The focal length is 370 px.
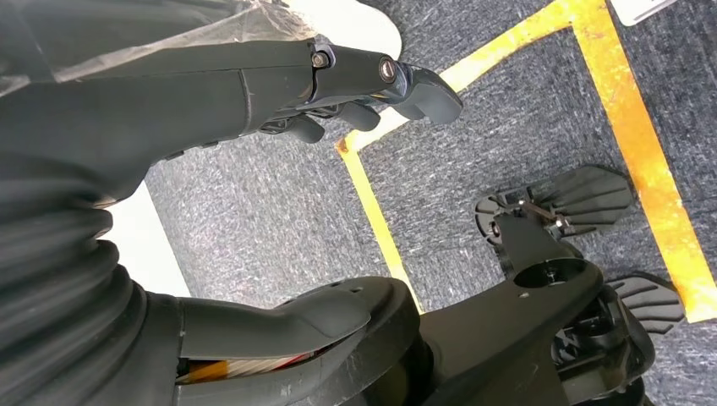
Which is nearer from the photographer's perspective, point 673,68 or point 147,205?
point 673,68

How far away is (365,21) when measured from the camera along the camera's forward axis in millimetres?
701

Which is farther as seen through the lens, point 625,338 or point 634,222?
point 634,222

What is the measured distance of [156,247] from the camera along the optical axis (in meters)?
1.697

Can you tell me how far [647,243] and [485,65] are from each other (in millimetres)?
375

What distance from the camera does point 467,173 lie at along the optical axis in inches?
27.24

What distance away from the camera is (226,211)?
1.293m

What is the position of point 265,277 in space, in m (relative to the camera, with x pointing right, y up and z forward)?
(-0.326, -0.245, 1.252)

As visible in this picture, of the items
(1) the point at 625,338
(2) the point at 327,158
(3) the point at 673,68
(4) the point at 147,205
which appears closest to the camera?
(1) the point at 625,338

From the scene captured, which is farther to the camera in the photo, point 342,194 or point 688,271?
point 342,194

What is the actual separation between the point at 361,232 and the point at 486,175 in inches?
13.90

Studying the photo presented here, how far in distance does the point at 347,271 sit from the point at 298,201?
0.237 metres

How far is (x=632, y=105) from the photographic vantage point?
51.1 cm

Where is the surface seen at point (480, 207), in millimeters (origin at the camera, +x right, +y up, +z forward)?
(225, -2, 683)

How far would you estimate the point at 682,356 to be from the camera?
0.561m

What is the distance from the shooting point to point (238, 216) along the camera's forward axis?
1253 millimetres

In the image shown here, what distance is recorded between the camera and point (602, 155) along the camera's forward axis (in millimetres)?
548

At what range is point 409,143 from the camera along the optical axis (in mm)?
755

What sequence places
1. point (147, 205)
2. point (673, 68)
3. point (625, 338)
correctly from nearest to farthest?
point (625, 338) < point (673, 68) < point (147, 205)

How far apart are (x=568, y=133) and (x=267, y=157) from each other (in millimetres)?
776

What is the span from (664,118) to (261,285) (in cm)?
116.9

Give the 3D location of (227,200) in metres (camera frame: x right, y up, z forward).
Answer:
(-0.463, 0.023, 1.268)

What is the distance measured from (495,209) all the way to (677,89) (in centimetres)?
30.2
